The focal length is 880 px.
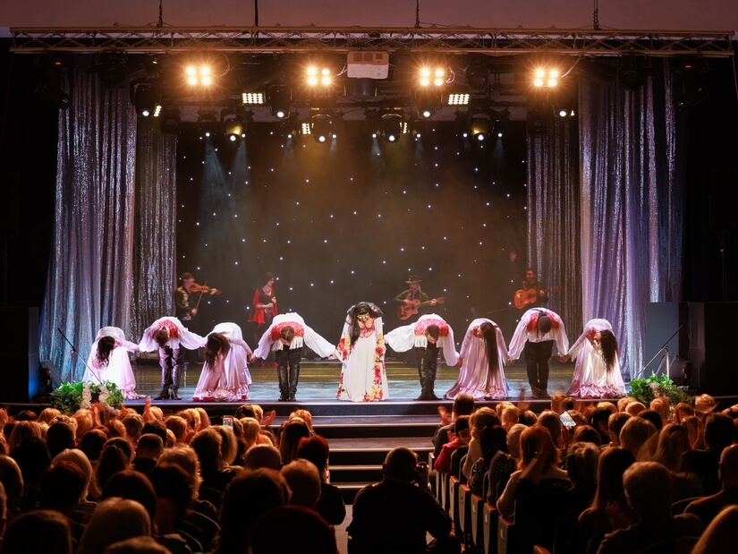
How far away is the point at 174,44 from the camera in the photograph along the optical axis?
11.7 m

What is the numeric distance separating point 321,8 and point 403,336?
4.56 meters

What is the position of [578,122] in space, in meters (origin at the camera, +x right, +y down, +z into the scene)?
(3.80, -2.81, 16.03)

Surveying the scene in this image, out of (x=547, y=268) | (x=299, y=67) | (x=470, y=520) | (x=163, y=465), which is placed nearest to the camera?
(x=163, y=465)

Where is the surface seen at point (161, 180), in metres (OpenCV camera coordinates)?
(-3.64, -1.69, 15.50)

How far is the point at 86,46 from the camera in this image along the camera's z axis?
11.1m

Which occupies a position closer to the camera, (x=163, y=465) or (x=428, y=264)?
(x=163, y=465)

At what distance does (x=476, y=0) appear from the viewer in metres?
11.9

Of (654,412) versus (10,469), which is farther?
(654,412)

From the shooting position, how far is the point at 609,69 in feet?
43.3

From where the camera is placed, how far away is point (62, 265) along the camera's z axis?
13.5 metres

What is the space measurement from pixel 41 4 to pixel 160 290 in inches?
212

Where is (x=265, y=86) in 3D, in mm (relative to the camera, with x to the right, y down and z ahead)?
(-1417, -2602, 12070)

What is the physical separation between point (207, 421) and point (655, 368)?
8.43m

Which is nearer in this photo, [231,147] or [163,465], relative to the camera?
[163,465]

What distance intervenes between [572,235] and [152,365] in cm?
814

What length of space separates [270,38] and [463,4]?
2.72 m

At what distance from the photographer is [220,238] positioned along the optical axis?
684 inches

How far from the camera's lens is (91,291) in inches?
536

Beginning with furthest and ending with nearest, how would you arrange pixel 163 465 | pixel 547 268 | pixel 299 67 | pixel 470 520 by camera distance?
pixel 547 268
pixel 299 67
pixel 470 520
pixel 163 465

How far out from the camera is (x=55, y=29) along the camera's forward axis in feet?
35.9

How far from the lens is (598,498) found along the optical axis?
147 inches

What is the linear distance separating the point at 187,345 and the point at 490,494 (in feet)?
24.8
